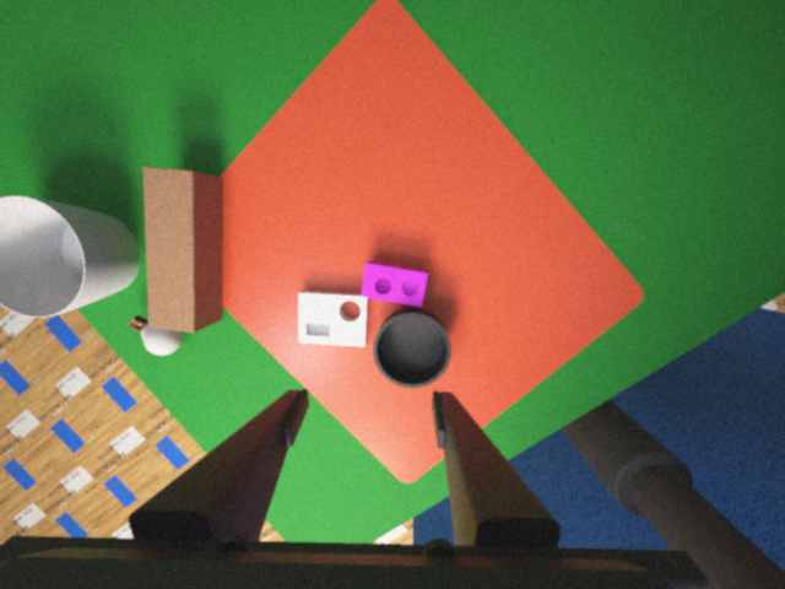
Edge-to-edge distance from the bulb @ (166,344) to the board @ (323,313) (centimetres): 14.3
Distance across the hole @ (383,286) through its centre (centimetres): 1.9
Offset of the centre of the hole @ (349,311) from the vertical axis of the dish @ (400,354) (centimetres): 8.1
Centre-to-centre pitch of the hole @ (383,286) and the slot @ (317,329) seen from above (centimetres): 9.4
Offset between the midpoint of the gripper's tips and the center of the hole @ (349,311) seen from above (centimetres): 6.4
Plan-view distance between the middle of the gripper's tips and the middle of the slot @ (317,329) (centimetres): 10.8
